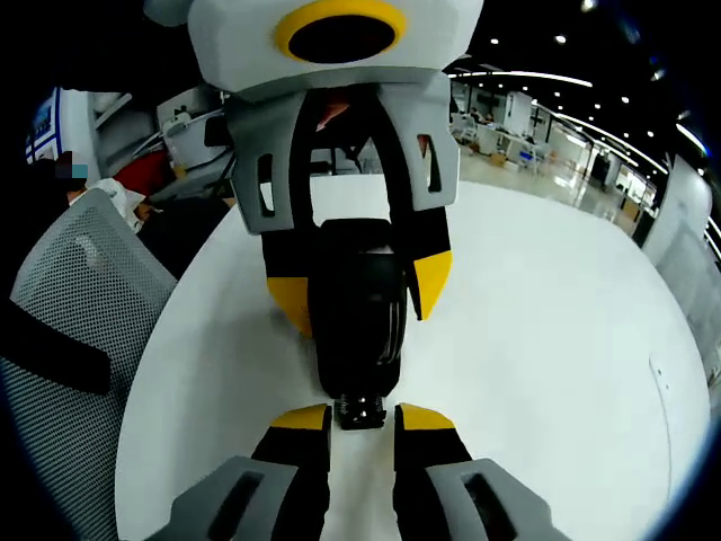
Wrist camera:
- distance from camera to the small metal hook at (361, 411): 121 mm
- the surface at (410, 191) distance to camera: 97 mm
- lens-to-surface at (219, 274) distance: 227 mm
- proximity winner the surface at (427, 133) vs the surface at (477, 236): the surface at (427, 133)
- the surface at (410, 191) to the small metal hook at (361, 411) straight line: 116 mm
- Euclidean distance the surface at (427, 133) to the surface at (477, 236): 232 mm
